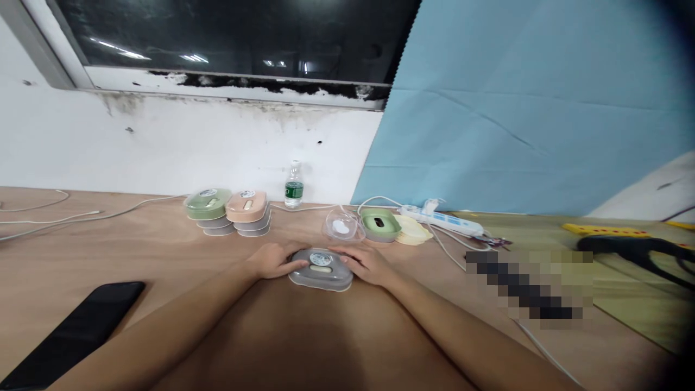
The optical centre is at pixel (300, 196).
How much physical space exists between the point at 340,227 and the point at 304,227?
110 mm

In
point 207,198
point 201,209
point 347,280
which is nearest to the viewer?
point 347,280

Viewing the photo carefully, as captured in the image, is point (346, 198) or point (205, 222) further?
point (346, 198)

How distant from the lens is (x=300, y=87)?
465 millimetres

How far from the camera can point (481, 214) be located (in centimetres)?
69.2

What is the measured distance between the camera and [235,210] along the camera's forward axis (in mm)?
409

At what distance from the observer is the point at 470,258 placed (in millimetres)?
457

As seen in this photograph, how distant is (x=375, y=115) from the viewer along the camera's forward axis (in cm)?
47.7

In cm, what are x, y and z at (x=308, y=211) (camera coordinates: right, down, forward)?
(3.0, 7.1, 60.9)

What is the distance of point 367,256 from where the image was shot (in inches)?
13.57

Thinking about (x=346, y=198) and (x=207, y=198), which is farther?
(x=346, y=198)

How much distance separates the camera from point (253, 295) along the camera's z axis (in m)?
0.327

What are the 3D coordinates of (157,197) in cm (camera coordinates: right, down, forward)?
(-53.5, 0.8, 64.5)

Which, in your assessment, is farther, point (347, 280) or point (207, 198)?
point (207, 198)

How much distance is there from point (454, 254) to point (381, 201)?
11.71 inches

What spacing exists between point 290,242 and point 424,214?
499 mm

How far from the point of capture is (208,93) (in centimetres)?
48.2

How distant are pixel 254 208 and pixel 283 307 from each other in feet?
0.874

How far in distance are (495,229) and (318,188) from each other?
626mm

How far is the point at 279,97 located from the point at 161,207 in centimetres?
60.4

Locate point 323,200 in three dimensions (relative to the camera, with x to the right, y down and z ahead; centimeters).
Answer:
(9.0, 2.2, 67.1)

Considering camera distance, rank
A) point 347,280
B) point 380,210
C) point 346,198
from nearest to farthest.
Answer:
1. point 347,280
2. point 380,210
3. point 346,198

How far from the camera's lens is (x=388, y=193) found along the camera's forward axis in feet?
2.153
